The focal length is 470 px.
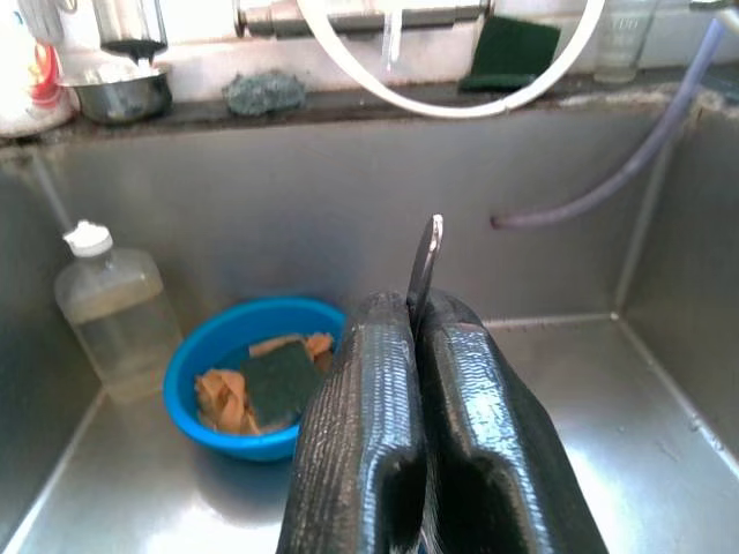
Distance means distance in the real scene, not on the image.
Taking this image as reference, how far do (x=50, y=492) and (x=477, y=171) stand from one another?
1.367 ft

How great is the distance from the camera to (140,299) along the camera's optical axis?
1.257 ft

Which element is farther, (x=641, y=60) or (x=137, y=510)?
(x=641, y=60)

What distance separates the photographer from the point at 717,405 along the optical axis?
359 mm

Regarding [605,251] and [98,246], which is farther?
[605,251]

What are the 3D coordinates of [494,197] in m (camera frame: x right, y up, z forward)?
(0.105, 0.069, 0.401)

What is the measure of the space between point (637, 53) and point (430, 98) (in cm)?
17.3

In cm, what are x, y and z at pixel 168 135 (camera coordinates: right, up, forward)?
(-16.2, 11.1, 35.9)

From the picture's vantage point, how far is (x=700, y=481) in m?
0.340

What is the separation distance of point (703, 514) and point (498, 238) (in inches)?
10.05

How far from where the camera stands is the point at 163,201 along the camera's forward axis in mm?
388

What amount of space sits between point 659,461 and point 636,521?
0.193 ft

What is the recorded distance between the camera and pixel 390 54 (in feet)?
1.031

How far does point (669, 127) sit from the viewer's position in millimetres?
368

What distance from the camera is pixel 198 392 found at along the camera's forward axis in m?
0.394

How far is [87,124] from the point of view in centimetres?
36.7

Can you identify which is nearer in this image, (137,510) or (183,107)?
(137,510)
